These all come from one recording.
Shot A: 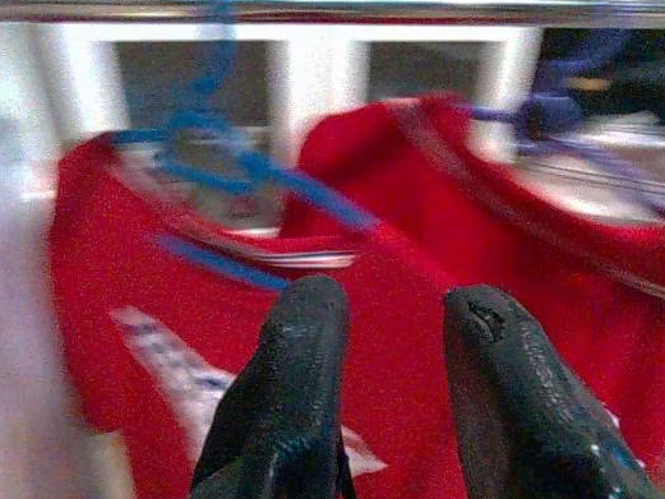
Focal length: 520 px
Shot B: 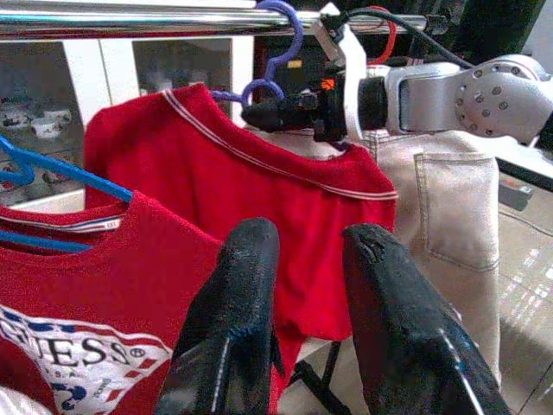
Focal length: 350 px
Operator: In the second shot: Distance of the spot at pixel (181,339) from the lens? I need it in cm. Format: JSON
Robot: {"value_cm": 6.5}
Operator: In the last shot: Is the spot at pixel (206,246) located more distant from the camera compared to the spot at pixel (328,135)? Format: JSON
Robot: {"value": false}
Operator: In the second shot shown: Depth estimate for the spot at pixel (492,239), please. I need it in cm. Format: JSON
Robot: {"value_cm": 41.3}
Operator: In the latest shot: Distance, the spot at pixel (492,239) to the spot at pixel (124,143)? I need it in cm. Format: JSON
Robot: {"value_cm": 42.9}
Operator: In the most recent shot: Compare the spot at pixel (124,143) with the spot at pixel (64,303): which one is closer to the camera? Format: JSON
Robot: {"value": "spot at pixel (64,303)"}
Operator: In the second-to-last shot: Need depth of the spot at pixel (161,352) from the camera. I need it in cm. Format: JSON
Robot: {"value_cm": 38.2}
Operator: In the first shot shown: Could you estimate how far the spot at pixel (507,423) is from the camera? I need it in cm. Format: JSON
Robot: {"value_cm": 6.4}
